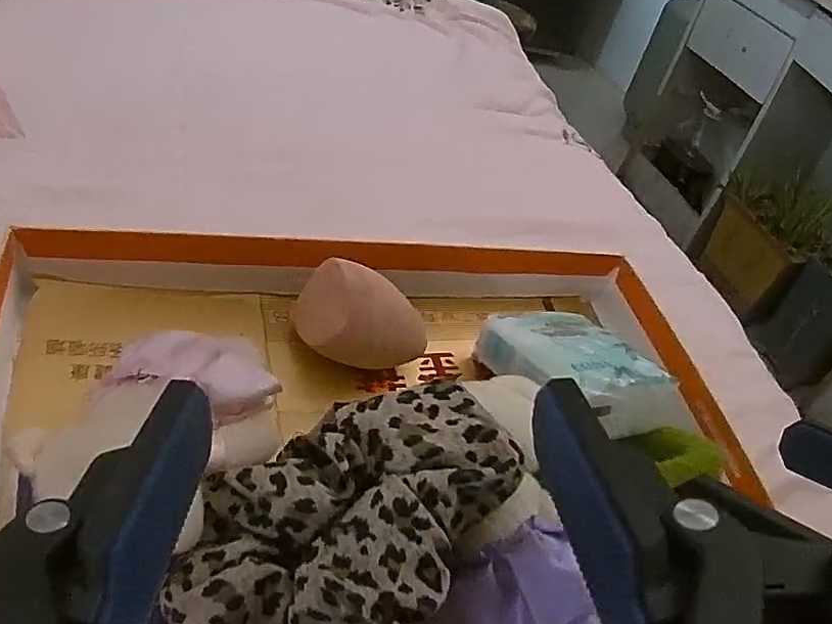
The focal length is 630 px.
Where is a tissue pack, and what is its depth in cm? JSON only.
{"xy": [573, 357], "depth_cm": 22.5}
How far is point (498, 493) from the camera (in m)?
0.16
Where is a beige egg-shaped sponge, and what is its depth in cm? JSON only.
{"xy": [356, 326], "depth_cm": 23.7}
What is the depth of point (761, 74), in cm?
118.9
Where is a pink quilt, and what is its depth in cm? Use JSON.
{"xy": [231, 106], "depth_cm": 39.9}
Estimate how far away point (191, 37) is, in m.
0.47
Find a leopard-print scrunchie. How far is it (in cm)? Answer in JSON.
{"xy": [343, 546], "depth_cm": 14.3}
